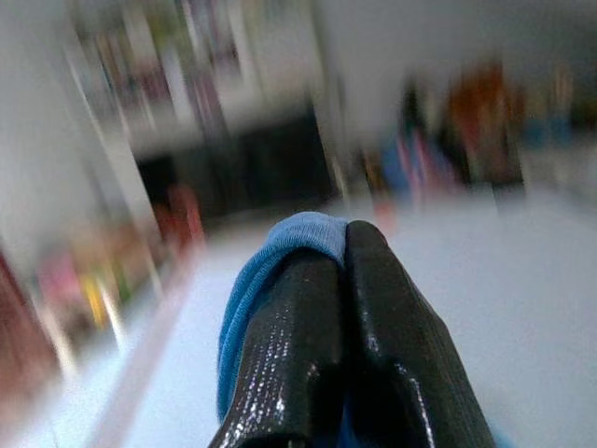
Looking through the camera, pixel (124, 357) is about 0.509 m away.
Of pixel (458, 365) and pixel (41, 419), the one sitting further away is pixel (41, 419).
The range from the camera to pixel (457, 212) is 0.771 m.
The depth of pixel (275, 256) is 0.076 m.
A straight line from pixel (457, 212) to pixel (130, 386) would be 0.653 m long.
